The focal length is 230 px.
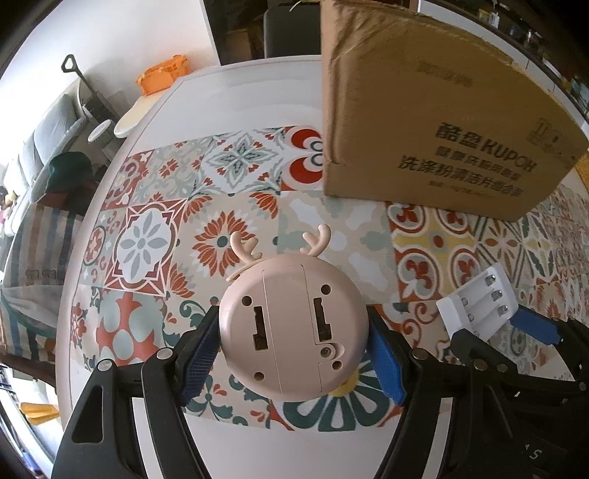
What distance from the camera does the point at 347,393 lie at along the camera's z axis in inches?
5.01

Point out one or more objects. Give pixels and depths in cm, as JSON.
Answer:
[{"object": "pink round antlered gadget", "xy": [293, 328], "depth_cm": 8.9}, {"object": "patterned tablecloth", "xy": [155, 243], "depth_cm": 18.7}]

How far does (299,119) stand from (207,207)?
0.15m

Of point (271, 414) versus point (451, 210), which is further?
point (451, 210)

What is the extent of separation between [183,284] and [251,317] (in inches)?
4.20

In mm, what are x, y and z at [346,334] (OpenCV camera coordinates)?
(23, 35, 88)

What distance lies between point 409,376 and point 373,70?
0.429 feet

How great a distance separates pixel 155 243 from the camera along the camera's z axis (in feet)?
0.61

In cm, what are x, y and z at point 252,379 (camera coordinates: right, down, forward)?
(-1.7, 5.5, 8.5)

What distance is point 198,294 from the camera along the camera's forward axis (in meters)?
0.16

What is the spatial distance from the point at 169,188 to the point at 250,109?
0.502ft

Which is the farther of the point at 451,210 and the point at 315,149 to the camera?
the point at 315,149

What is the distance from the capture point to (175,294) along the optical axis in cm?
16.5

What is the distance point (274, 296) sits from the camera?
0.09m

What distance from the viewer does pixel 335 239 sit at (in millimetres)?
174

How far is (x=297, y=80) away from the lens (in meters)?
0.29

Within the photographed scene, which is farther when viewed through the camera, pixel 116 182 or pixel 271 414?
pixel 116 182

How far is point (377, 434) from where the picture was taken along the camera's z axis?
111mm
